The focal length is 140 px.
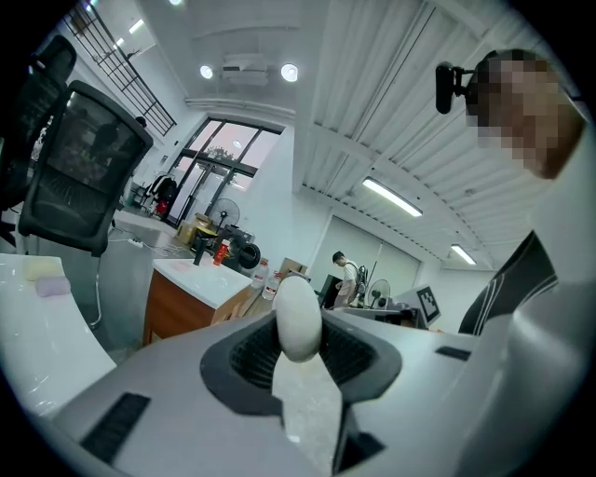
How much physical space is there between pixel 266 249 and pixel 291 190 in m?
1.685

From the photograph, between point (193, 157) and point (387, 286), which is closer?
point (387, 286)

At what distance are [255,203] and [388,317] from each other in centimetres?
374.3

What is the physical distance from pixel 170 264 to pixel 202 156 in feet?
16.623

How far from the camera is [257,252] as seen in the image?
256.8 centimetres

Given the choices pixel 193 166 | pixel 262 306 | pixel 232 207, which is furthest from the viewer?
pixel 193 166

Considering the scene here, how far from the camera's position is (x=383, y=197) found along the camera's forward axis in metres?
2.584

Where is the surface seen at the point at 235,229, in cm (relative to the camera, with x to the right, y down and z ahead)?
(-124.8, -21.1, 269.2)

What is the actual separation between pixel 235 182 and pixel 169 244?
2597mm

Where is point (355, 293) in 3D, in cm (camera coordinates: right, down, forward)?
(95.7, 86.8, 210.7)

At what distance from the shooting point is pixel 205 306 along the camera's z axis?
1.647ft

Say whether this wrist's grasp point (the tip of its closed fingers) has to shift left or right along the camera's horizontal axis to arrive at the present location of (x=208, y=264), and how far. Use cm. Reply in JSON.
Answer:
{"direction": "left", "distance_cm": 65.2}

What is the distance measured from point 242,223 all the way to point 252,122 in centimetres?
382.3

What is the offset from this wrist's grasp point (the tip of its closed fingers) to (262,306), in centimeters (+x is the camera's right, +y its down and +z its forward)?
(-59.8, 109.1, 210.6)

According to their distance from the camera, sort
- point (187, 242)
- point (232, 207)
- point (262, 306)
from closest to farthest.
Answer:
point (262, 306), point (187, 242), point (232, 207)

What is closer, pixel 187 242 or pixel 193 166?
pixel 187 242

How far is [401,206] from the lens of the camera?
202.8 centimetres

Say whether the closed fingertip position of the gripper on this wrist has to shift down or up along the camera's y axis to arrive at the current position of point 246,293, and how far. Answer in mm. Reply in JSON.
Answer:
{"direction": "down", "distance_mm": 391}

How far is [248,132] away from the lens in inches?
159.82

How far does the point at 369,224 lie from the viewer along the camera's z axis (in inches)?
145.62

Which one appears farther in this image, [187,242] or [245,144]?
[245,144]

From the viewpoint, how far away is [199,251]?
797 millimetres

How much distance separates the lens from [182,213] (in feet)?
11.961

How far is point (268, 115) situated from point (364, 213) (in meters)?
4.620

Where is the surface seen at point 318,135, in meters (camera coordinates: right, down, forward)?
(0.305, -1.503, 1.720)

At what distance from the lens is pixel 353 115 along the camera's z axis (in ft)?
4.383

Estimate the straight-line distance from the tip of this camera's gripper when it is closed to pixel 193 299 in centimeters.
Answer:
63.4
